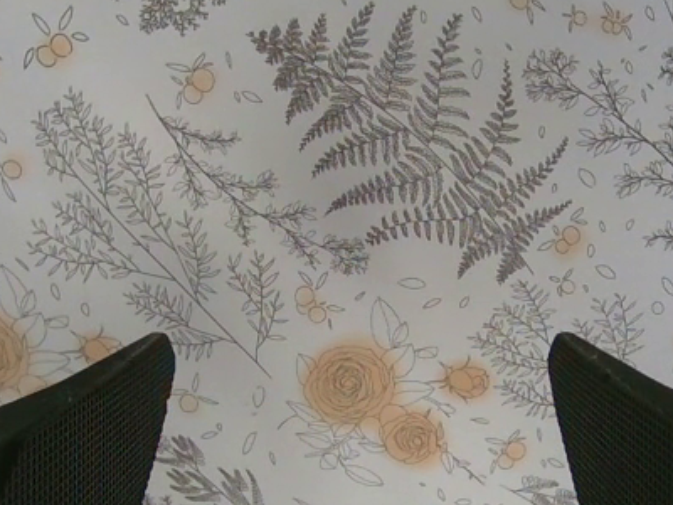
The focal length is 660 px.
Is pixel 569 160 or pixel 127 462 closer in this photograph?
pixel 127 462

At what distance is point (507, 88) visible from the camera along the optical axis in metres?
0.285

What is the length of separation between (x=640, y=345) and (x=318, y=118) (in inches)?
7.29

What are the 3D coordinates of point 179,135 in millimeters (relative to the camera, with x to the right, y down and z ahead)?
(-68, -51, 292)

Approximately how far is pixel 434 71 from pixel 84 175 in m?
0.160

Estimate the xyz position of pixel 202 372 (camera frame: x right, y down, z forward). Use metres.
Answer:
(-0.063, 0.057, 0.314)

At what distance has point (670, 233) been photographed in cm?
29.7

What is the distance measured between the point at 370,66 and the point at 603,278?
144 mm

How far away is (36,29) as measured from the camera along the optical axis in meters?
0.284

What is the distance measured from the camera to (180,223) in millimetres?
300

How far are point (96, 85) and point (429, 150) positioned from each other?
0.146 m

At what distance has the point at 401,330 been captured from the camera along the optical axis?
309mm

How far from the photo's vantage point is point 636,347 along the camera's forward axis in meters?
0.309

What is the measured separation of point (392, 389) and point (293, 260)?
7.8cm

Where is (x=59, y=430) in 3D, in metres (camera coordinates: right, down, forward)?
(-0.040, 0.025, 0.096)

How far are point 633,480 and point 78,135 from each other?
26.4 centimetres

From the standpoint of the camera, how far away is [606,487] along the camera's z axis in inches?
4.36

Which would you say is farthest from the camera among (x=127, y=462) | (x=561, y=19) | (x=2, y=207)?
(x=2, y=207)

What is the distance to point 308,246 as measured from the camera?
30.1 cm

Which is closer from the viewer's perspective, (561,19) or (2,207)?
(561,19)

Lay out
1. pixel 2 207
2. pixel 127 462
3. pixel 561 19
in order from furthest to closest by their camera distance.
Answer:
pixel 2 207 > pixel 561 19 > pixel 127 462

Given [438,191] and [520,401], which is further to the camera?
[520,401]

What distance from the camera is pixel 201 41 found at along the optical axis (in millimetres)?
284
